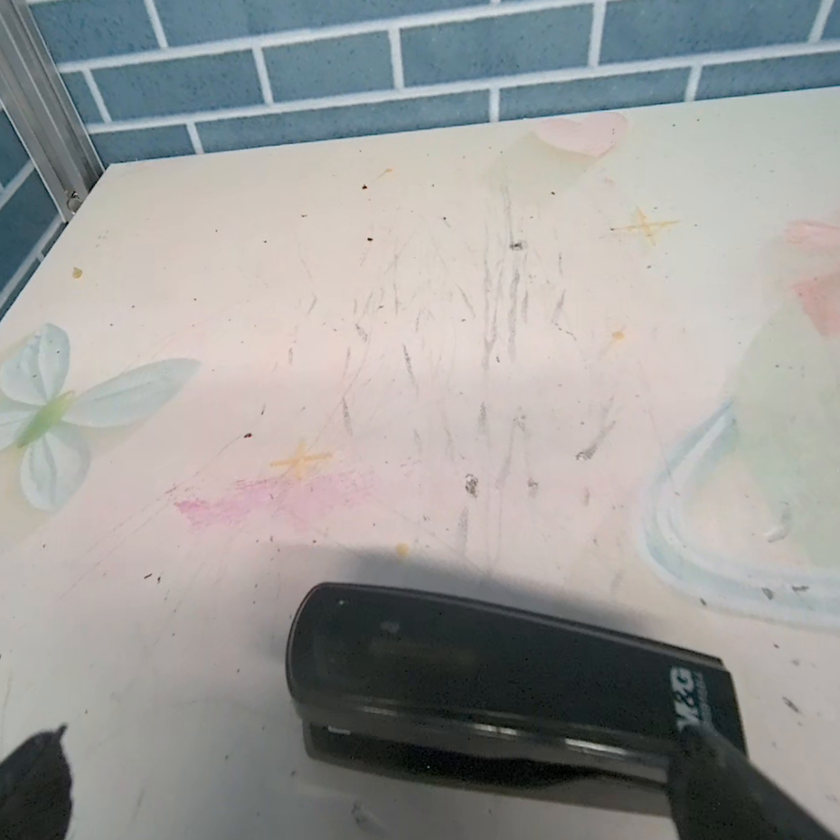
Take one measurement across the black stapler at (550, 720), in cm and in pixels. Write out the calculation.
Real span ~ 9.9 cm
Edge pixels: (290, 629), (803, 810)
Span in pixels = sqrt((803 - 290)**2 + (810 - 629)**2) = 544 px
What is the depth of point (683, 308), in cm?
25.1
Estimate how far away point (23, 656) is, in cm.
19.8
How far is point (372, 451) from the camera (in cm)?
22.8
